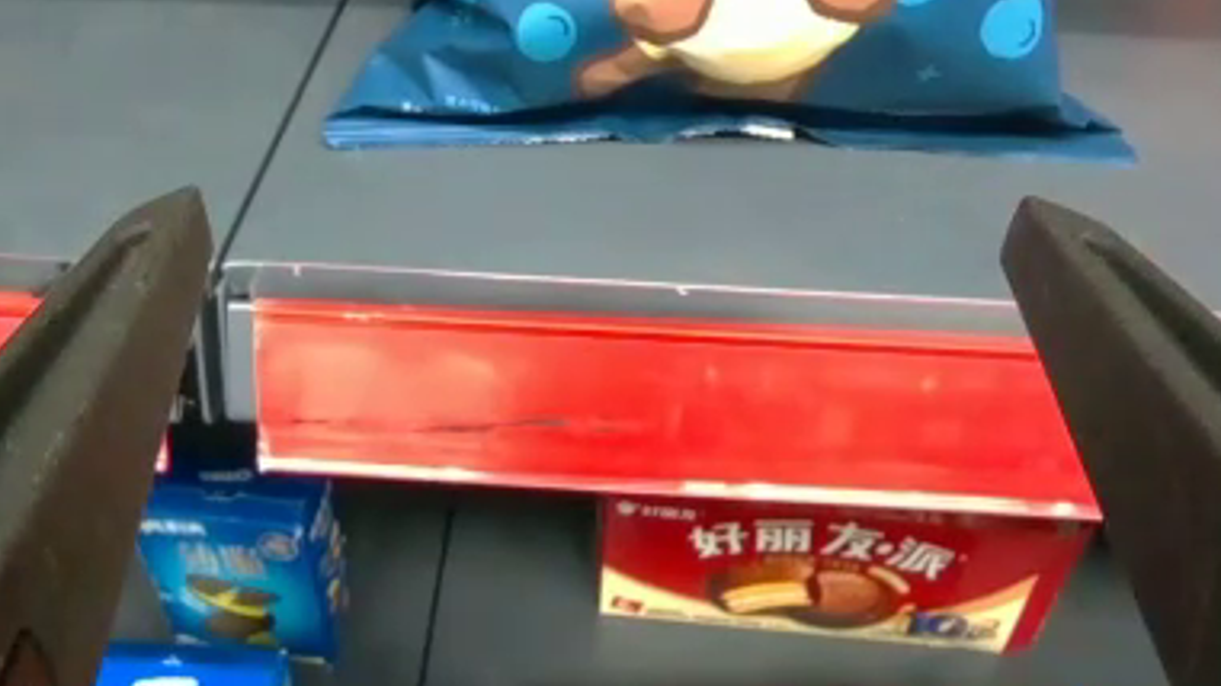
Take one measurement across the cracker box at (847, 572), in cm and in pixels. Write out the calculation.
True span ≈ 24.3 cm
Endpoints: (603, 554), (1060, 588)
Span in pixels = √((1060 - 603)² + (588 - 554)²) = 458 px
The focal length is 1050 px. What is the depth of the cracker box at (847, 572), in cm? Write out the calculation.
Depth = focal length × true span / span in pixels = 1050 × 24.3 / 458 = 55.7 cm
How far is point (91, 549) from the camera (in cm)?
8.9
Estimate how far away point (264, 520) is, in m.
0.54
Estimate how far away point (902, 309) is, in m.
0.23
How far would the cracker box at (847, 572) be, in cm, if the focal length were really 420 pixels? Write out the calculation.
Depth = focal length × true span / span in pixels = 420 × 24.3 / 458 = 22.3 cm
